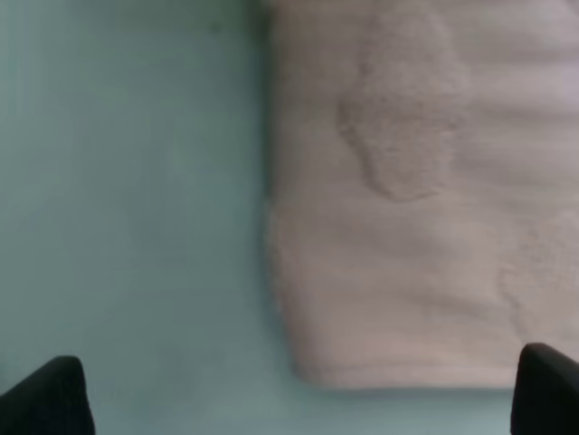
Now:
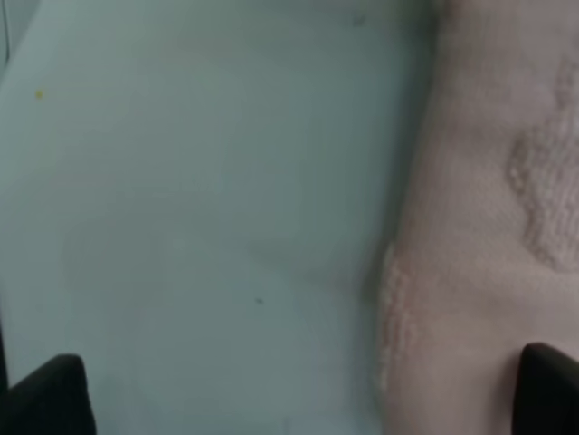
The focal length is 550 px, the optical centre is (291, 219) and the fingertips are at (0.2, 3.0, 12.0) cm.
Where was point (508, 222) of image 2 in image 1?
[349, 168]
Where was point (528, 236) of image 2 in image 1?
[366, 177]
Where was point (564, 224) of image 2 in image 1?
[390, 163]
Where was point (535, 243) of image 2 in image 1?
[372, 181]
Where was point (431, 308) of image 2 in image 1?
[302, 242]
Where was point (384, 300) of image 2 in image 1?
[268, 242]
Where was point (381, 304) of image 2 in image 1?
[266, 246]
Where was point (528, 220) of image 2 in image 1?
[363, 164]
